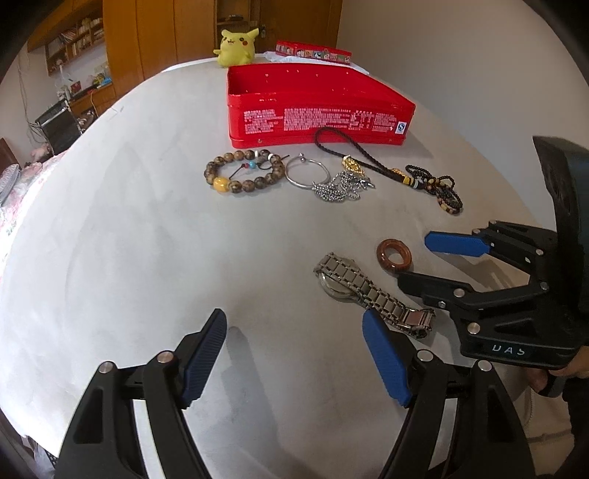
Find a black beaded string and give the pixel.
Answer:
(444, 189)

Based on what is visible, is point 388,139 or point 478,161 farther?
point 478,161

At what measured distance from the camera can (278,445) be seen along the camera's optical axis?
0.297 ft

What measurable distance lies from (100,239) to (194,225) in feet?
0.338

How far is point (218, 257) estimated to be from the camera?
0.507ft

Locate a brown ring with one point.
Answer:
[394,255]

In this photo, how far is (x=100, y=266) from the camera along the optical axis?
13.9 centimetres

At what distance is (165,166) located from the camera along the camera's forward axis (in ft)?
0.701

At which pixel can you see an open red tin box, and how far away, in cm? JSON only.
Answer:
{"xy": [320, 120], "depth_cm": 22.9}

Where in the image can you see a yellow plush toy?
[237,46]

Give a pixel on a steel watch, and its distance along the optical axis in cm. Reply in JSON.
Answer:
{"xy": [364, 289], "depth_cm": 14.4}

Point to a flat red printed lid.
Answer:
[313, 51]

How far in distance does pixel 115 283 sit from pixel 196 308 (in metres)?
0.077

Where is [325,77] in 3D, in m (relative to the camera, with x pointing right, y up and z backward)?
(0.064, 0.352, -0.360)

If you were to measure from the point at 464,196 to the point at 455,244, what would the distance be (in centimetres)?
13.9

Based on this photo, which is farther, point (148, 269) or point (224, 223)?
point (224, 223)

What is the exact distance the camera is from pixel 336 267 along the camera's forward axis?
0.151m

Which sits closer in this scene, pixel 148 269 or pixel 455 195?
pixel 148 269

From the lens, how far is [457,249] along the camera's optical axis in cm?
15.0

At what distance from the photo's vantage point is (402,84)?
114.6cm

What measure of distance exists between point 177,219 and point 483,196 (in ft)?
1.276

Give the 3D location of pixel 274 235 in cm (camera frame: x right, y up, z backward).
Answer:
(-1.5, 1.1, -16.9)

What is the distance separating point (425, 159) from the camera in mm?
267
